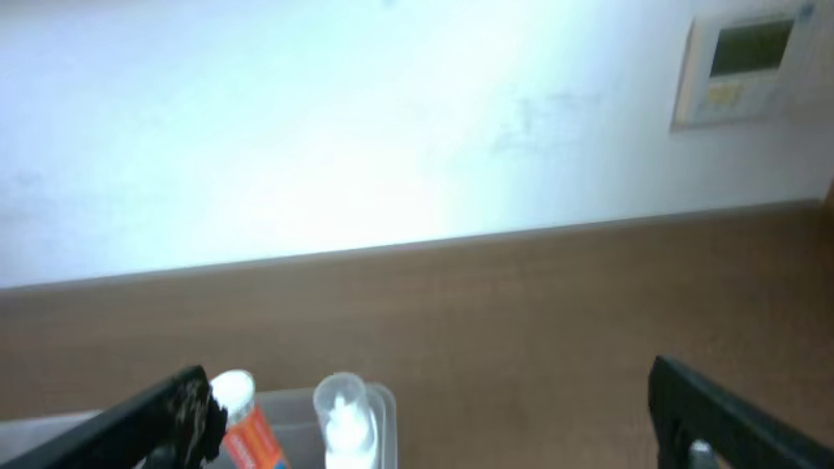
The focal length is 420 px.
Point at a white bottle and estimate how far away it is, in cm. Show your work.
Location: (340, 397)
Endpoints: (321, 427), (373, 417)
Span in the image = sqrt((373 - 321)^2 + (427 - 417)^2) = 53 px
Real span ≈ 3.2 cm
Distance = focal length * real span / span in the image = 420 * 3.2 / 53 = 25.4 cm
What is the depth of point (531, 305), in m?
0.49
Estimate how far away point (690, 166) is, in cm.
57.0
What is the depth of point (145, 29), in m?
0.48
